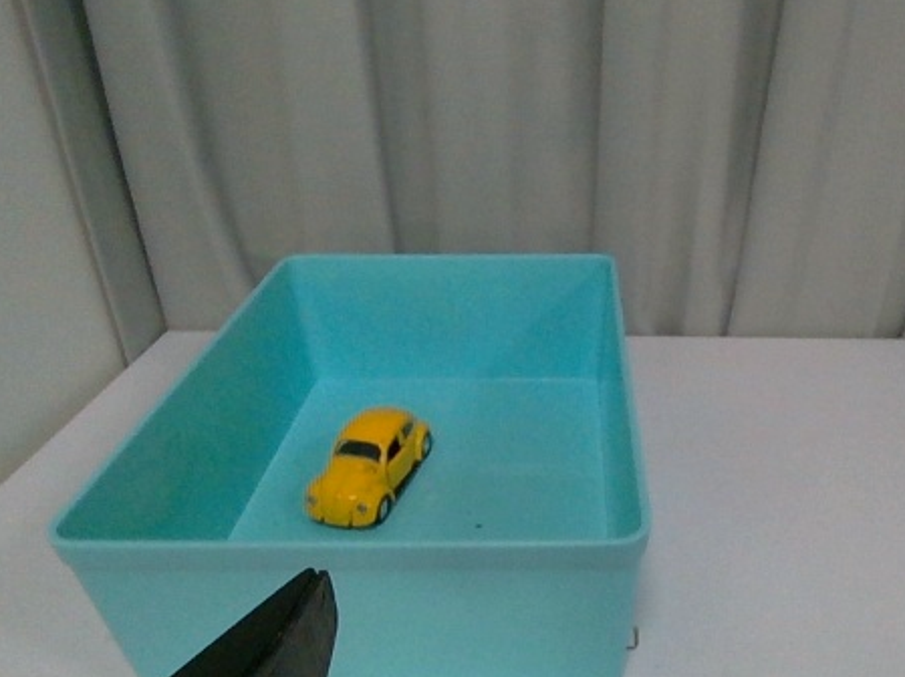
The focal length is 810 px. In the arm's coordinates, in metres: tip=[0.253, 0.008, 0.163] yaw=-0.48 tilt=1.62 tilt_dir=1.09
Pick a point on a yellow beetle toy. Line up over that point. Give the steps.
Yellow beetle toy: pixel (369, 466)
Where the gripper would land: below the picture
Gap right in the picture ≈ -0.120 m
Gap up in the picture ≈ 0.314 m
Picture right, in the arm's axes = (cos(yaw), sin(yaw)) = (cos(-0.48), sin(-0.48)) = (0.887, -0.462)
Picture up, in the arm's axes = (-sin(yaw), cos(yaw)) = (0.462, 0.887)
Move = gap right · picture right + gap up · picture up = -0.120 · (0.887, -0.462) + 0.314 · (0.462, 0.887) = (0.039, 0.334) m
New position = tip + move = (0.253, 0.008) + (0.039, 0.334) = (0.292, 0.342) m
Length of the move = √(0.039² + 0.334²) = 0.336 m
Lined up before moving (within 0.02 m)? 0.336 ≥ 0.02, so no
